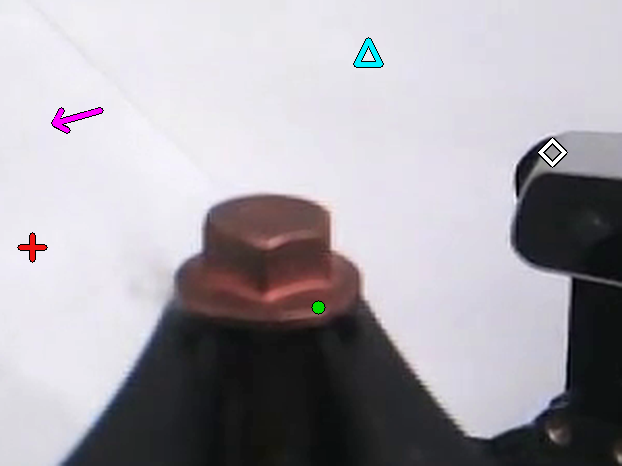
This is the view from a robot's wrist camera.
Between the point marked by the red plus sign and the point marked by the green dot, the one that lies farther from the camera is the point marked by the red plus sign.
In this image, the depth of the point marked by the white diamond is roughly 221 millimeters.
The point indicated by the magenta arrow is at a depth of 607 millimeters.
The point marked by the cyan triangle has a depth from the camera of 594 millimeters.
